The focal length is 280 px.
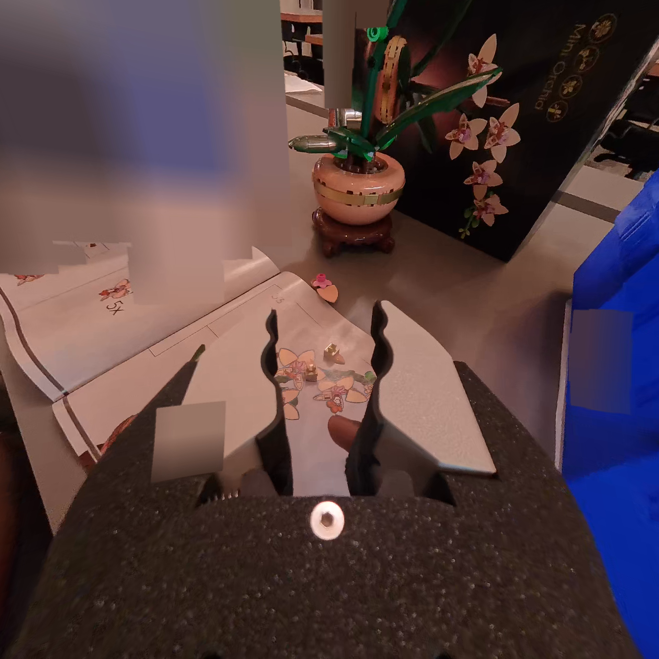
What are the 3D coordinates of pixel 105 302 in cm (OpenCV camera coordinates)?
(-16.5, -2.0, 20.4)

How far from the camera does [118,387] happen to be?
0.172 m

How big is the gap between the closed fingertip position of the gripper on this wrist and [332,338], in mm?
66

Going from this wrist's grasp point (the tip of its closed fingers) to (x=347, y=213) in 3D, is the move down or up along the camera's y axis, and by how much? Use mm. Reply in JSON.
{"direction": "up", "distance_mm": 89}

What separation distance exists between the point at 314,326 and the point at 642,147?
83.32 inches

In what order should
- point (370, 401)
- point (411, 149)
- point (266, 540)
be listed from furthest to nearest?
point (411, 149)
point (370, 401)
point (266, 540)

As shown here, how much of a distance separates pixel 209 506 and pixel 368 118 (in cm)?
25.8

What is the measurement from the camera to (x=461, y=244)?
29.9 cm

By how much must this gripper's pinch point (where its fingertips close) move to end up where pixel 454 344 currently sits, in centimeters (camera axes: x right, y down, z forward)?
(9.7, 2.2, 6.8)

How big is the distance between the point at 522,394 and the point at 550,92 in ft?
0.701

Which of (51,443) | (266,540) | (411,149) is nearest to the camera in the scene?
(266,540)

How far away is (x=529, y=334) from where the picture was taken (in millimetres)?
221

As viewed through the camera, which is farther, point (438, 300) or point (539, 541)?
point (438, 300)

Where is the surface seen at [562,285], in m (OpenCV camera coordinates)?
(0.221, -0.042, 0.263)

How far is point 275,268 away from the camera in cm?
25.3

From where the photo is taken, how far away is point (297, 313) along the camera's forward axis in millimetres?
221

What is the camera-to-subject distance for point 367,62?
0.621ft

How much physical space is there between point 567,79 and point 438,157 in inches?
3.93

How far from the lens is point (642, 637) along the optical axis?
81mm

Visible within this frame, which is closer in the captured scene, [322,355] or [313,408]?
[313,408]

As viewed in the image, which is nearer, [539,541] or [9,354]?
[539,541]

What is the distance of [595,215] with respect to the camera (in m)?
0.356

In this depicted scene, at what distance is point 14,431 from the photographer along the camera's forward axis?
0.553ft

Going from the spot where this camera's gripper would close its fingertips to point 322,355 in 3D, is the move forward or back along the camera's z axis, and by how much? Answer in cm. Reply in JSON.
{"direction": "forward", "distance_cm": 5.5}

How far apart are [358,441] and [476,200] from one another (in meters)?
0.252

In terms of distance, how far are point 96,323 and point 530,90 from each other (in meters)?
0.353

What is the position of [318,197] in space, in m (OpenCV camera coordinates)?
(-0.010, -0.118, 0.247)
